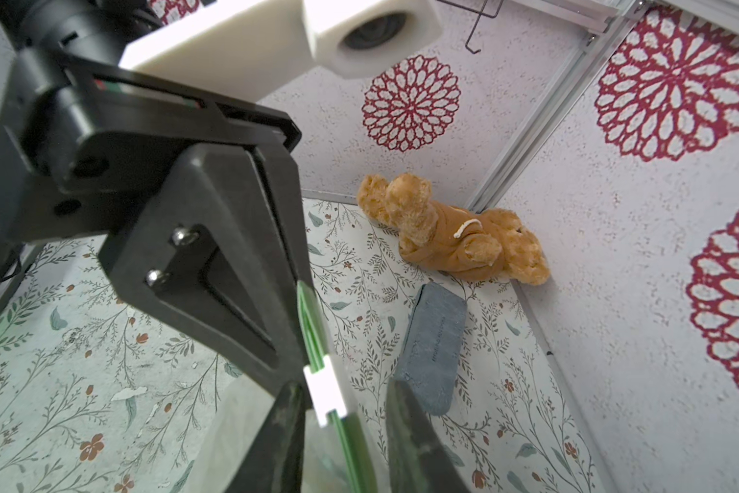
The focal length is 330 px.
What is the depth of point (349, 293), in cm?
48.9
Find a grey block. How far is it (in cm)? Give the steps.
Position in the image: (426, 367)
Edges: (404, 340), (458, 356)
Span in the image = √((458 - 404)² + (356 - 340)²) = 56 px
Actual span ≈ 7.4 cm
Depth = focal length × actual span / span in the image = 330 × 7.4 / 56 = 43.6 cm
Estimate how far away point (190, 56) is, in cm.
9.5
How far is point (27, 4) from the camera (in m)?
0.109
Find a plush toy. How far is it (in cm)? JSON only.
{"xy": [482, 247], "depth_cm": 44.8}
